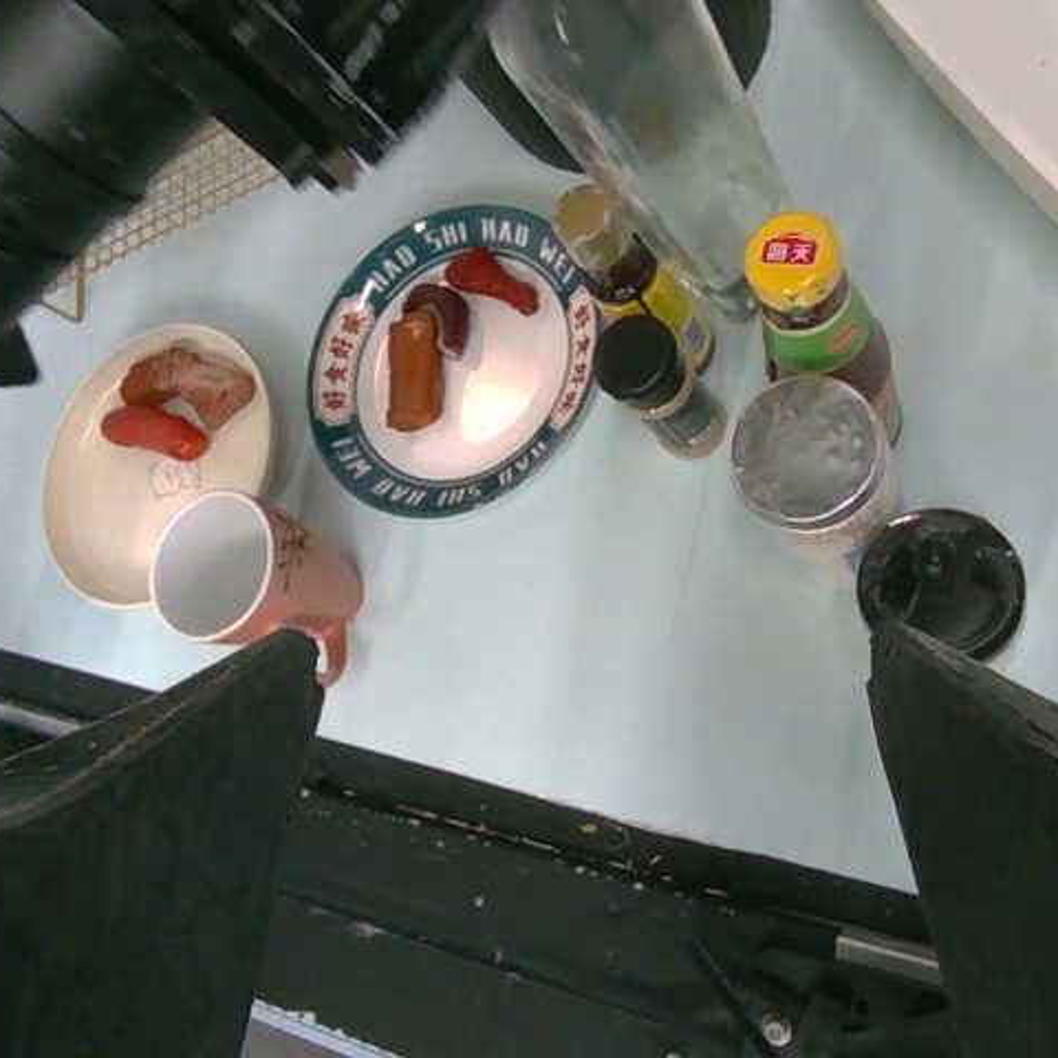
The dark-lidded jar at (x=646, y=380) vs the yellow cap at (x=790, y=265), which is nearer the lens? The yellow cap
gripper aperture needed for the yellow cap at (x=790, y=265)? Around 1.2 in
Estimate the true distance between the mug at (x=252, y=578) and the yellow-capped bottle at (x=635, y=285). Around 10.6 in
